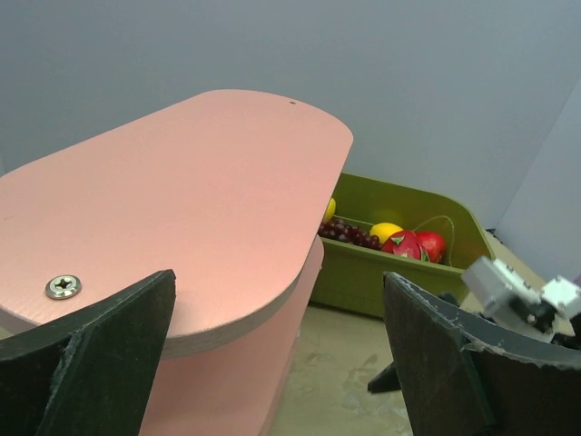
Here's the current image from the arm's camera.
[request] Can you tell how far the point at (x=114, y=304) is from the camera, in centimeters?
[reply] 10.2 centimeters, roughly.
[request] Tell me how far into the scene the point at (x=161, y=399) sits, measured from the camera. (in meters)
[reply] It's 0.279 meters away.
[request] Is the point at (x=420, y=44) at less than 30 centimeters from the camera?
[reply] No
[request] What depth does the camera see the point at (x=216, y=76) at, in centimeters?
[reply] Estimated at 63.5 centimeters.
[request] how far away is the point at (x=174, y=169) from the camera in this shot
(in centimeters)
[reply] 25.1 centimeters from the camera.
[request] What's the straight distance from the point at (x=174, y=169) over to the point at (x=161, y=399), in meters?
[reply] roughly 0.182 meters
